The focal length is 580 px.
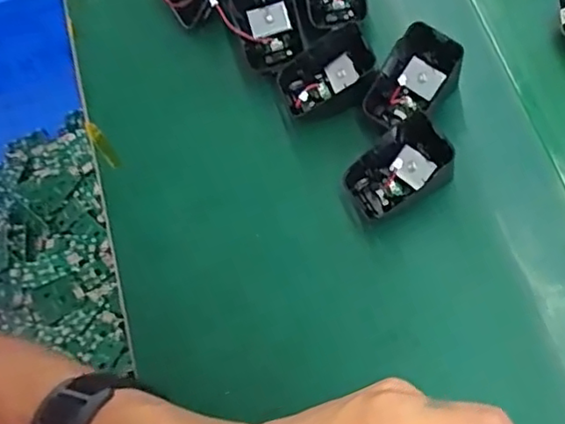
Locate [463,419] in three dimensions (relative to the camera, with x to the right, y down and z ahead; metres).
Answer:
(0.065, 0.075, 0.197)

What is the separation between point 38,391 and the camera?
315 millimetres

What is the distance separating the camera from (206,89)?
0.452m

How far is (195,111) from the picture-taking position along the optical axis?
448mm

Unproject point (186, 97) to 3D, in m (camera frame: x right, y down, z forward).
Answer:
(-0.063, -0.080, 0.457)

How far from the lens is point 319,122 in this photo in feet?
1.341

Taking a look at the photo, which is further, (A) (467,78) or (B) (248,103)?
(B) (248,103)

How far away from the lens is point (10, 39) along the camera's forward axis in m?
0.984

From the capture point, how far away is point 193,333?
0.399 m

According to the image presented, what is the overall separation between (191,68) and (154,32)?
0.047m

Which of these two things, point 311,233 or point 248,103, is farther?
point 248,103

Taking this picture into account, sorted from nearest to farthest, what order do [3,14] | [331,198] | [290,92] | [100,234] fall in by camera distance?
[331,198] < [290,92] < [100,234] < [3,14]

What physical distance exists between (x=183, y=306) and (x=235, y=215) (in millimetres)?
69

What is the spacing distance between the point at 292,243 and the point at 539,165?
0.563ft

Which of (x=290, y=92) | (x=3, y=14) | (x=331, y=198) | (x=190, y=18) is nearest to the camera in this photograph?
(x=331, y=198)

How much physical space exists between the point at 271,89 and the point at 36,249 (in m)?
0.543

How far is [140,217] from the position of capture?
0.432m

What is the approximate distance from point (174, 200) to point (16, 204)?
533 millimetres

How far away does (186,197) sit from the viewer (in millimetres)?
426

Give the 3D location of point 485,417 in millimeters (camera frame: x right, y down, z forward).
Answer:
(73, 75, 195)

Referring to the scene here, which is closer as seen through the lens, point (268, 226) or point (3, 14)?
point (268, 226)

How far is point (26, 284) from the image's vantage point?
83.7cm
